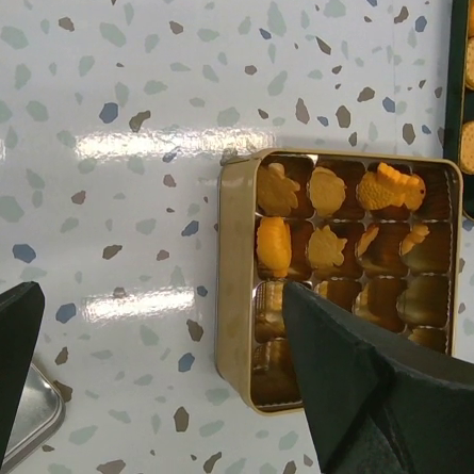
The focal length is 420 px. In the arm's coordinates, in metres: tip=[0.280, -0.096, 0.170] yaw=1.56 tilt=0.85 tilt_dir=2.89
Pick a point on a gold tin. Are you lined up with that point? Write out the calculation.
Gold tin: at (405, 293)
Spot straight below the gripper: (111, 250)
Offset right in the image ≈ 0.225 m
Offset up in the image ≈ -0.036 m
Image right, in the arm's axes = (cos(yaw), sin(yaw)) = (cos(1.56), sin(1.56)) = (0.011, 1.000)
Image up, in the arm's axes = (-sin(yaw), cos(yaw)) = (-1.000, 0.011)
Move = offset right × image right + offset up × image up = 0.225 × (0.011, 1.000) + (-0.036) × (-1.000, 0.011) = (0.038, 0.225) m
New position = tip + move = (0.280, -0.096) + (0.038, 0.225) = (0.318, 0.129) m
Length of the move = √(0.038² + 0.225²) = 0.228 m
Lined up (within 0.02 m)? 0.228 ≥ 0.02, so no
